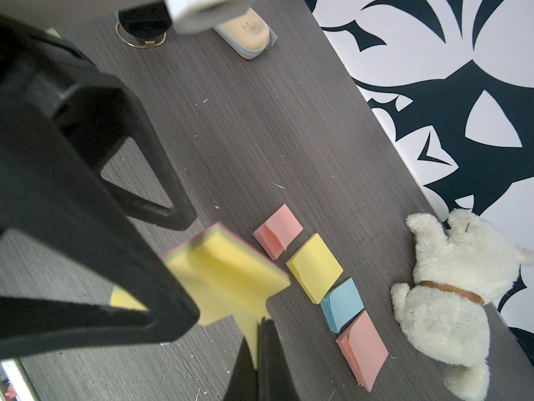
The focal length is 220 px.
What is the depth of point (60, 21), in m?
0.078
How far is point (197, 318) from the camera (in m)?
0.085
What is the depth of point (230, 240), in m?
0.108
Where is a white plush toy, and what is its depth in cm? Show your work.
Location: (467, 266)
Opposite edges: (428, 355), (480, 218)
Span in pixels = sqrt((480 - 428)**2 + (355 - 218)**2) = 147 px
Actual span ~ 22.5 cm
Distance from the camera = focal length * actual span / span in pixels = 220 * 22.5 / 147 = 33.7 cm
